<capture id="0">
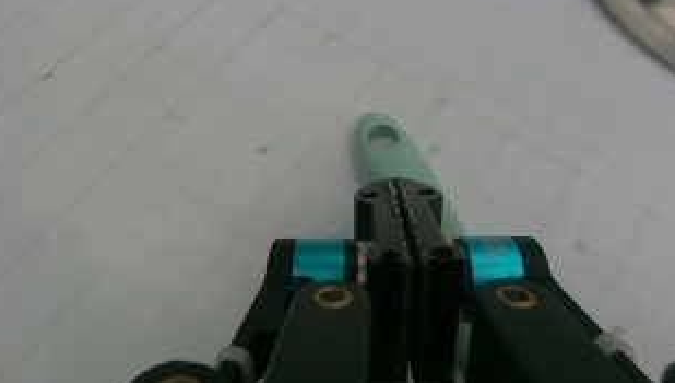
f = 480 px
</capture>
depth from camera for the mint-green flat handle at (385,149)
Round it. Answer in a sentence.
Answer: I'd estimate 12 centimeters.
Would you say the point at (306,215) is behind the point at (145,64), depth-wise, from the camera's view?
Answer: No
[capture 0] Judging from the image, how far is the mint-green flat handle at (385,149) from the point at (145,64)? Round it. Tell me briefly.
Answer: Close to 7 centimeters.
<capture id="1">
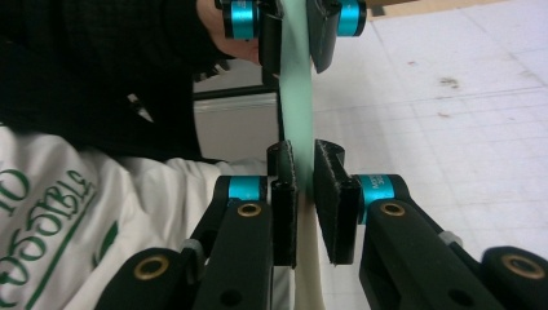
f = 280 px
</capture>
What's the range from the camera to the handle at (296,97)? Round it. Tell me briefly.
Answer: Around 10 centimeters.
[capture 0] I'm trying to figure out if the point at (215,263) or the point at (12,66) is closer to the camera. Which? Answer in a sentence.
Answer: It looks like the point at (215,263) is nearer.
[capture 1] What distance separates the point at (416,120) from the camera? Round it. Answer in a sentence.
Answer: It's 27 centimeters away.
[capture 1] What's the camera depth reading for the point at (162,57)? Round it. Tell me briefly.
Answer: Estimated at 29 centimeters.
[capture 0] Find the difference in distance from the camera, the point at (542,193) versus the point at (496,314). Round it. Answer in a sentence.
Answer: Depth difference is 5 centimeters.
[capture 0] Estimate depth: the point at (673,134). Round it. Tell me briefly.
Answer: Approximately 12 centimeters.
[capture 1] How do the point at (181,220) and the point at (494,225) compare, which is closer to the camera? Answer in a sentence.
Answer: The point at (494,225) sits closer.
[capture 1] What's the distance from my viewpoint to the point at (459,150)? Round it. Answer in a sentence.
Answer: I'd say 23 centimeters.
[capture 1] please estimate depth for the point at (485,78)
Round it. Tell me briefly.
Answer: Around 29 centimeters.
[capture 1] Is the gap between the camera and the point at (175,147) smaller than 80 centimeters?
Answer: Yes
